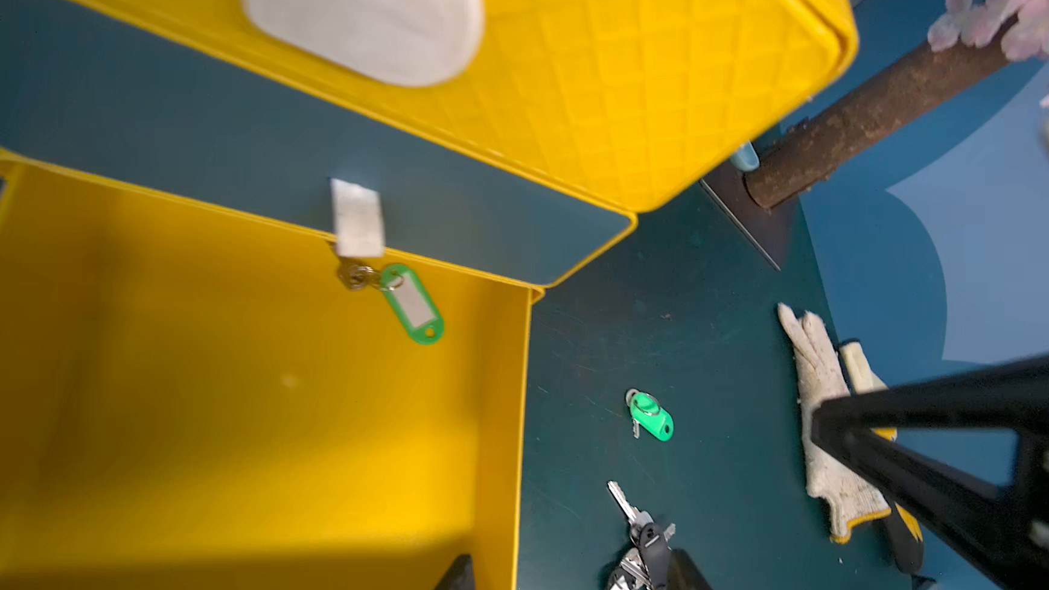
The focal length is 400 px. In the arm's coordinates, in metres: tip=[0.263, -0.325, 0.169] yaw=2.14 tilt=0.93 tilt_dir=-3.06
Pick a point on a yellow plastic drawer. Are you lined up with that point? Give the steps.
Yellow plastic drawer: at (259, 464)
Where the gripper would land if lowered straight down: (422, 498)
Gap right in the picture ≈ -0.075 m
Gap up in the picture ≈ 0.017 m
Picture right, in the arm's axes = (cos(yaw), sin(yaw)) = (cos(2.14), sin(2.14)) = (-0.539, 0.842)
Picture up, in the arm's axes = (-sin(yaw), cos(yaw)) = (-0.842, -0.539)
Move = gap right · picture right + gap up · picture up = -0.075 · (-0.539, 0.842) + 0.017 · (-0.842, -0.539) = (0.026, -0.072) m
Target = tip + move = (0.263, -0.325) + (0.026, -0.072) = (0.289, -0.397) m
Distance to move = √(0.026² + (-0.072)²) = 0.077 m
Lined up (within 0.02 m)? 0.077 ≥ 0.02, so no
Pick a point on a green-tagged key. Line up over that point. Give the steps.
Green-tagged key: at (649, 415)
Where the gripper would land if lowered straight down: (422, 498)
Gap right in the picture ≈ 0.162 m
Gap up in the picture ≈ 0.048 m
Picture right, in the arm's axes = (cos(yaw), sin(yaw)) = (cos(2.14), sin(2.14)) = (-0.539, 0.842)
Picture up, in the arm's axes = (-sin(yaw), cos(yaw)) = (-0.842, -0.539)
Move = gap right · picture right + gap up · picture up = 0.162 · (-0.539, 0.842) + 0.048 · (-0.842, -0.539) = (-0.128, 0.111) m
Target = tip + move = (0.263, -0.325) + (-0.128, 0.111) = (0.135, -0.214) m
Distance to move = √((-0.128)² + 0.111²) = 0.169 m
Lined up before moving (within 0.02 m)? 0.169 ≥ 0.02, so no
